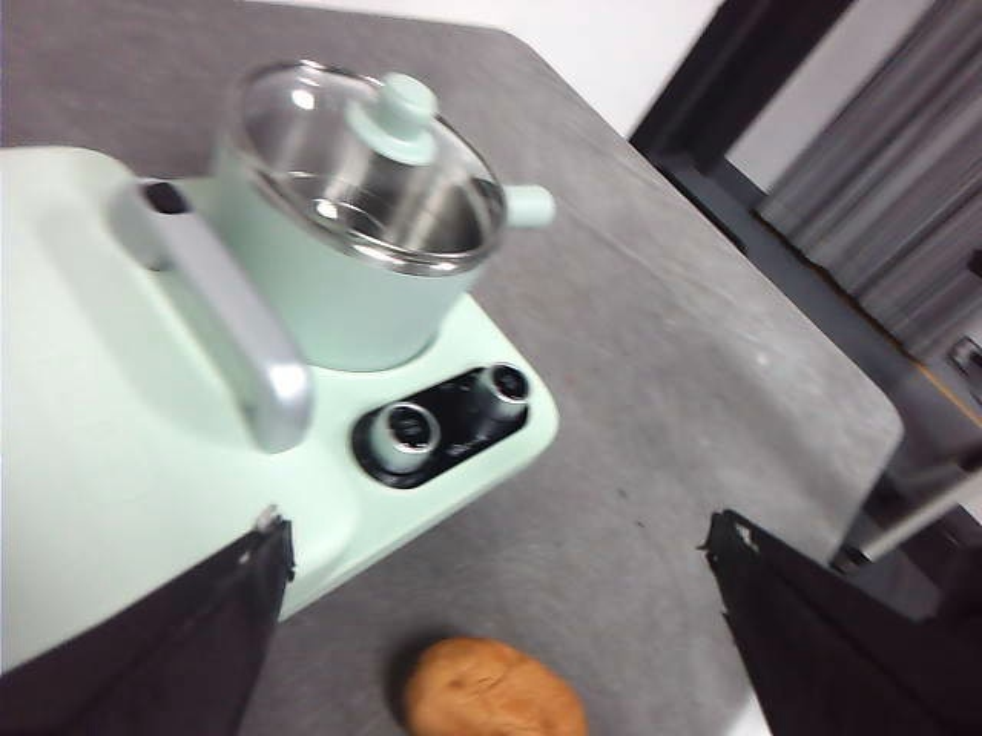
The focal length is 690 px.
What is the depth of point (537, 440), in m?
0.44
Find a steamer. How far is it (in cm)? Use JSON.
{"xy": [361, 261], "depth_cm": 32.9}
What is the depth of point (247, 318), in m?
0.29
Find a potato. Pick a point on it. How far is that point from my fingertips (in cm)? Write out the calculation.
Where the fingertips would meet: pixel (508, 535), depth ≈ 12.3 cm
Potato: pixel (494, 692), depth ≈ 34.5 cm
Ahead = object depth − fingertip depth = 34.5 − 12.3 = 22.2 cm
Right of the fingertips ≈ -0.5 cm
Down from the fingertips ≈ 13.0 cm
Straight-line distance = √(ahead² + right² + down²) = √(22.2² + (-0.5)² + 13.0²) = 25.7 cm
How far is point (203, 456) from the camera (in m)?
0.28
